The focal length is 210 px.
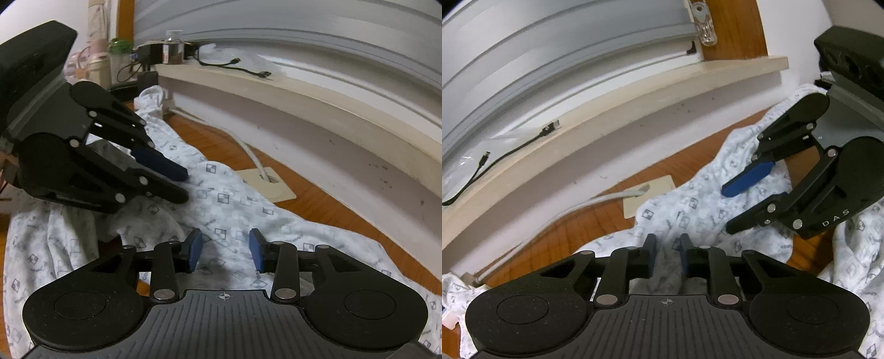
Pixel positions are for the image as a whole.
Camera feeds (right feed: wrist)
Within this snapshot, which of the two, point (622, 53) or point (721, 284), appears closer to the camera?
point (721, 284)

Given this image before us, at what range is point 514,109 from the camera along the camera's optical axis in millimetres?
239

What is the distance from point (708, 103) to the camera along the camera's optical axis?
312 millimetres

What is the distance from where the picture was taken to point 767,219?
14.6 centimetres

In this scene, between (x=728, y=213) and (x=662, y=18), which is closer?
(x=728, y=213)

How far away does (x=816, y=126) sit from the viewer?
13.5cm

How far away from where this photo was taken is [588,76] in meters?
0.282

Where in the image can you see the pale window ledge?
[635,97]

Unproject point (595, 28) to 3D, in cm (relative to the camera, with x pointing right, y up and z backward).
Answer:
(-11.2, 24.6, -23.4)

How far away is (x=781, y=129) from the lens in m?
0.171

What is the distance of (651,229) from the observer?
0.575 ft

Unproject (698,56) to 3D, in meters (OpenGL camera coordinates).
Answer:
(0.064, 0.272, -0.361)

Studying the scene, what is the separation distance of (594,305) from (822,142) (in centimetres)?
17.4

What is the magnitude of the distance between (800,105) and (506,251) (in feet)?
1.402

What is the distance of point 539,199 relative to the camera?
243mm

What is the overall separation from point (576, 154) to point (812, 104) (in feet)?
0.909

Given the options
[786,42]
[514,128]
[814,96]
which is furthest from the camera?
[786,42]

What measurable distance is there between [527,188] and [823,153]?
32.3 centimetres
